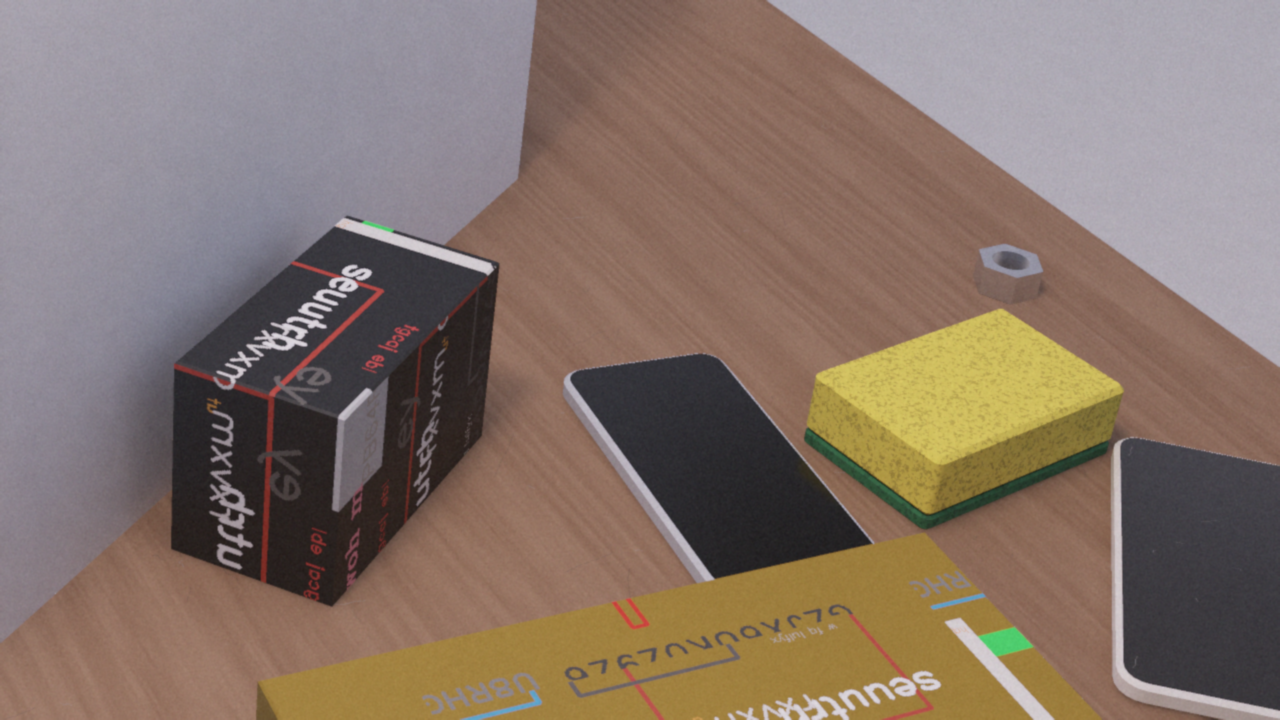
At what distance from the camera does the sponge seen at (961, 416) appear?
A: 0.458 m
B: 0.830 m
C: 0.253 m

B

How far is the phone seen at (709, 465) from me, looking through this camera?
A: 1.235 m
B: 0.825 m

B

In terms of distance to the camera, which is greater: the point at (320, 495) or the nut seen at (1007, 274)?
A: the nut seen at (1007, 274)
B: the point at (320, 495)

A

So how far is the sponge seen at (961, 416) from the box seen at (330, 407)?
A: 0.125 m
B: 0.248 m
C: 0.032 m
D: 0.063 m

B

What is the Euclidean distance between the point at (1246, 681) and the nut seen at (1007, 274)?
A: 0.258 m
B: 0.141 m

A

